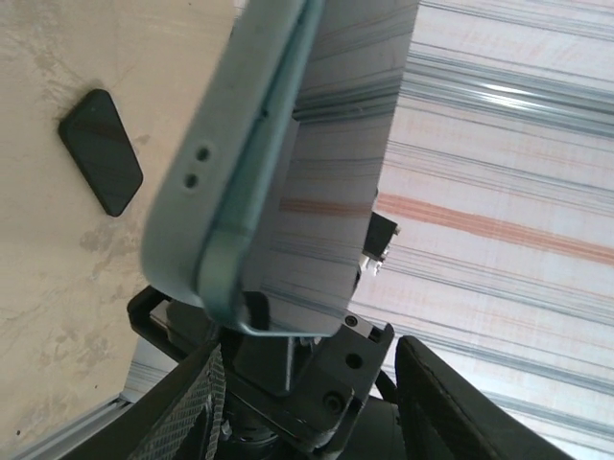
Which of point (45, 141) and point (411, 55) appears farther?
point (411, 55)

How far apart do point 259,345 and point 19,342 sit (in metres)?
0.375

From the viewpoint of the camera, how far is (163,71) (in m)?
0.507

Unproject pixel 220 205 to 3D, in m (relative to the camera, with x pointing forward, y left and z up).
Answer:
(0.062, 0.014, 0.004)

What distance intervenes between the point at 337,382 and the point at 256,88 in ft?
0.347

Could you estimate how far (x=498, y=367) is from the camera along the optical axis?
0.659 metres

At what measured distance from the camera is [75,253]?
424mm

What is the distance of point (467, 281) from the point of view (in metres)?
0.680

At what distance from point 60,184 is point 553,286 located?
773 mm

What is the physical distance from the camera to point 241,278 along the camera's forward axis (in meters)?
0.062

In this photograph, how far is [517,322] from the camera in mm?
667

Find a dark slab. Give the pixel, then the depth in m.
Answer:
(100,165), 0.414 m

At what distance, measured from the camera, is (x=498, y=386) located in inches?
25.80

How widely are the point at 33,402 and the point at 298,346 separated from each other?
44.0 cm

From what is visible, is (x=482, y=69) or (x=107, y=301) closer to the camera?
(x=107, y=301)

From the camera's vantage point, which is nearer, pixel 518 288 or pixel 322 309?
pixel 322 309

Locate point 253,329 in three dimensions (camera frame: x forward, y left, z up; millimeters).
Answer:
(71, 9, -19)

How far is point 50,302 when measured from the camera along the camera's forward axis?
1.322 feet
